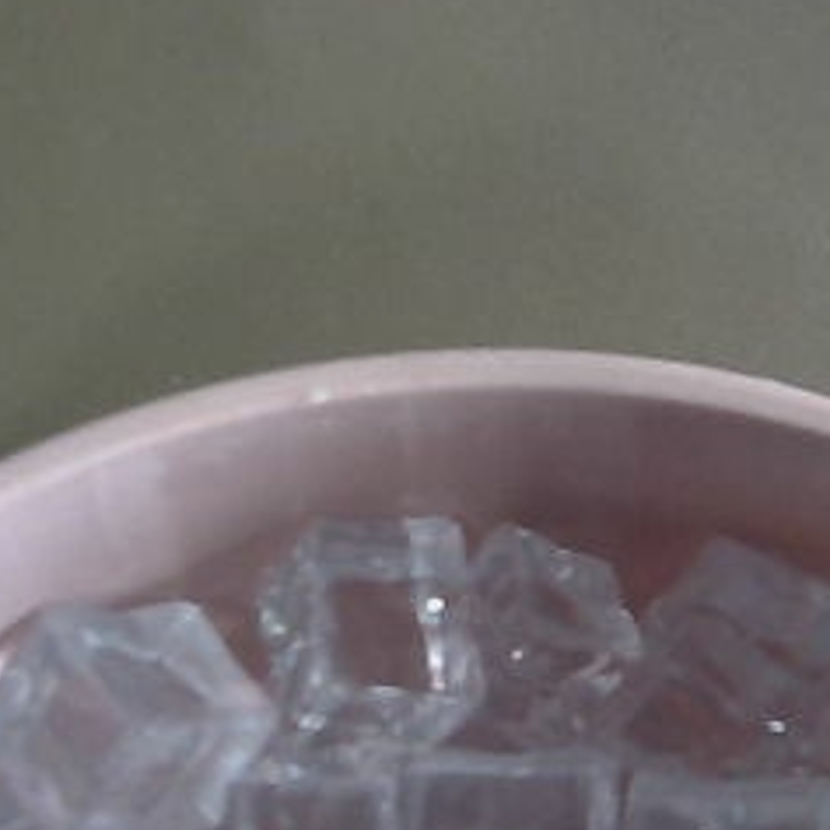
Question: need width of the ice located at (362,614)
Answer in a sentence.
Answer: My estimate is 2.4 cm.

